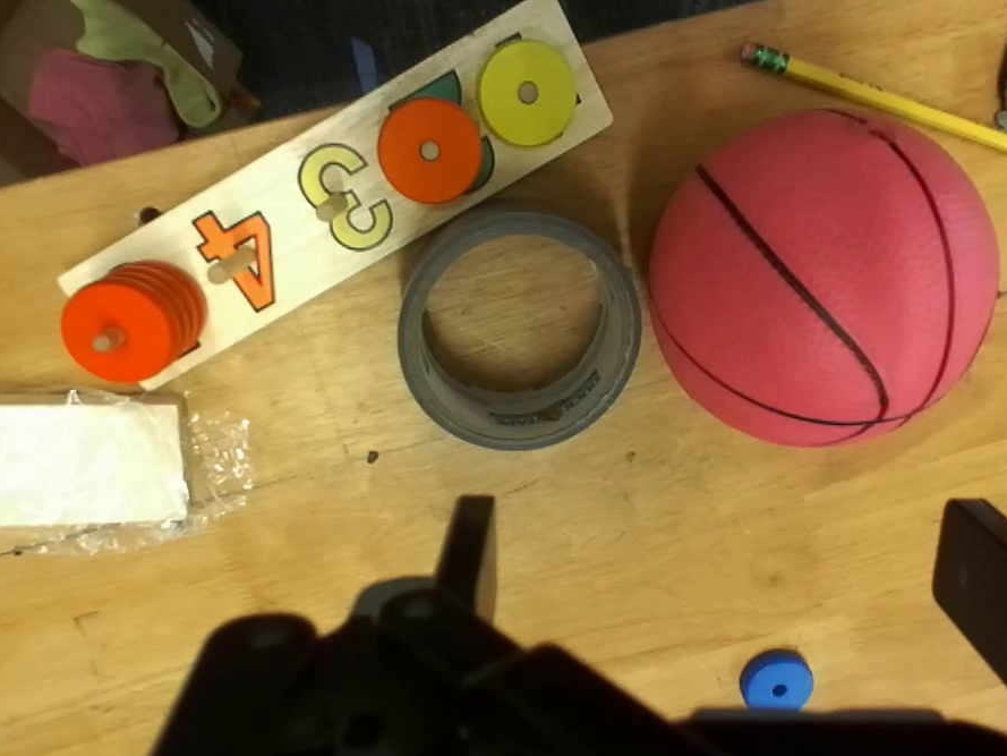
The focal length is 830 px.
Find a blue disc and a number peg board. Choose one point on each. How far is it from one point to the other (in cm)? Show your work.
Blue disc: pixel (778, 680), depth ≈ 43.5 cm
Number peg board: pixel (293, 266), depth ≈ 32.8 cm
Gap across the image ≈ 29.5 cm
Depth gap = 43.5 − 32.8 = 10.7 cm
Total distance = √(gap across the image² + depth gap²) = √(29.5² + 10.7²) = 31.4 cm
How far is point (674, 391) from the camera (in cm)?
37.8
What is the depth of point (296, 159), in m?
0.314
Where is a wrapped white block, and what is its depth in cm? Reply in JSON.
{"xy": [6, 465], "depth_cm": 33.3}
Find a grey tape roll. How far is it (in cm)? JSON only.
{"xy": [560, 409], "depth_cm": 33.9}
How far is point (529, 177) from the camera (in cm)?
33.6
